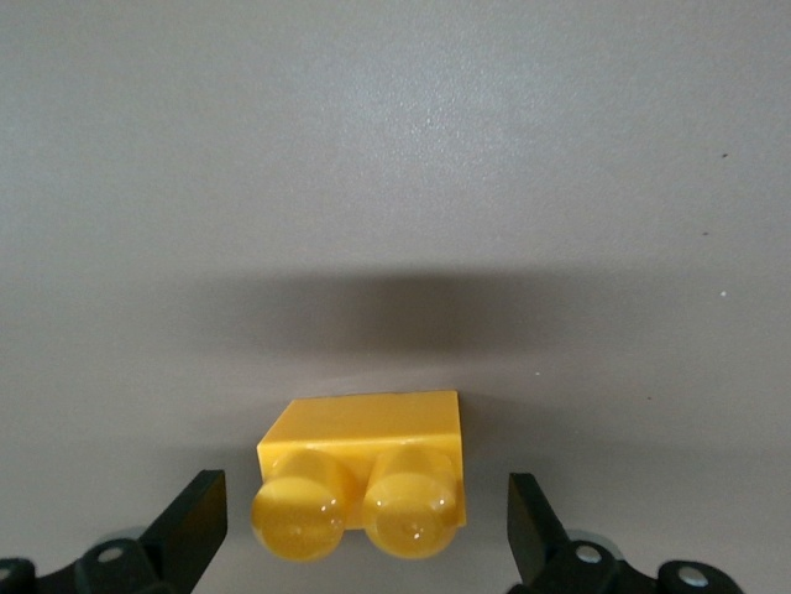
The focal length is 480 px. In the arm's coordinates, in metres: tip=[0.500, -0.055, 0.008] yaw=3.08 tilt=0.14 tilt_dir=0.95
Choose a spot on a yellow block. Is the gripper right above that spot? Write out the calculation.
Yellow block: at (366, 460)
Where the gripper would land: (369, 483)
Error right in the picture ≈ 0.002 m
Error up in the picture ≈ 0.020 m
Picture right, in the arm's axes = (cos(yaw), sin(yaw)) = (cos(3.08), sin(3.08)) = (-0.998, 0.062)
Picture up, in the arm's axes = (-sin(yaw), cos(yaw)) = (-0.062, -0.998)
Move = error right × picture right + error up × picture up = 0.002 × (-0.998, 0.062) + 0.020 × (-0.062, -0.998) = (-0.003, -0.020) m
Target = tip + move = (0.500, -0.055) + (-0.003, -0.020) = (0.497, -0.075) m
Distance to move = √((-0.003)² + (-0.020)²) = 0.02022 m
Lined up (within 0.02 m)? 0.02022 ≥ 0.02, so no
